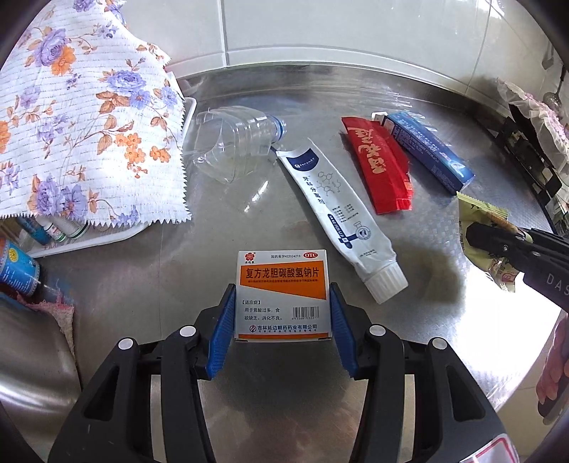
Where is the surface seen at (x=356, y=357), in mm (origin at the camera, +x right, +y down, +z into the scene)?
(26, 44, 66)

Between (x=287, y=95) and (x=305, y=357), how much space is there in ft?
1.122

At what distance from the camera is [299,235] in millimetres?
165

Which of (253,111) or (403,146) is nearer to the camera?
(253,111)

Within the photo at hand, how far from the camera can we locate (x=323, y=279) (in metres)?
0.111

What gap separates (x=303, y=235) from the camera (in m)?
0.164

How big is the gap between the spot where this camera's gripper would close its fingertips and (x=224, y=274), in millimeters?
45

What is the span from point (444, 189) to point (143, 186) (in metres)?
0.300

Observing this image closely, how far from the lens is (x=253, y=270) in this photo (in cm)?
11.4

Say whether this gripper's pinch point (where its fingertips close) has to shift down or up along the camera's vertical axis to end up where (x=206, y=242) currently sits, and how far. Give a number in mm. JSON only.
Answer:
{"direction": "up", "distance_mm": 28}

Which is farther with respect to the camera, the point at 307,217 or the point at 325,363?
the point at 307,217

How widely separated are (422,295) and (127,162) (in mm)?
255

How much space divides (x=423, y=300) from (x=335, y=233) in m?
0.088

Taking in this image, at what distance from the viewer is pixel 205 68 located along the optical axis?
0.261 m

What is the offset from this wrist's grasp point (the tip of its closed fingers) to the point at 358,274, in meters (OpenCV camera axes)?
(0.049, -0.008, 0.005)

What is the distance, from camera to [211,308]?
0.091 m

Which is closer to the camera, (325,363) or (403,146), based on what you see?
(325,363)

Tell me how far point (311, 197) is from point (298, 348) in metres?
0.111

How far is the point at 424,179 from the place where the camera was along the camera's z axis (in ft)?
0.665

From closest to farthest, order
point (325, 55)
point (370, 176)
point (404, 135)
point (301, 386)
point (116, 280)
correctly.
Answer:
1. point (301, 386)
2. point (116, 280)
3. point (370, 176)
4. point (404, 135)
5. point (325, 55)

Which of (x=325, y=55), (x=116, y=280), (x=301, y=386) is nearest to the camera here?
(x=301, y=386)

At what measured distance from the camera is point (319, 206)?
0.166 meters

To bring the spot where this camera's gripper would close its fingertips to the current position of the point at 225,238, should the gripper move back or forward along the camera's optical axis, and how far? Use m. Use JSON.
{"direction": "forward", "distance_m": 0.032}

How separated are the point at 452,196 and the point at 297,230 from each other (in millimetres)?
189

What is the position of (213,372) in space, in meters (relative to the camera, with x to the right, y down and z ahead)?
(-0.025, 0.050, 0.064)

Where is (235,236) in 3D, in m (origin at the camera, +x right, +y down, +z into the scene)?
(-0.036, 0.002, 0.164)

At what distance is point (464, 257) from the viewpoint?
154mm
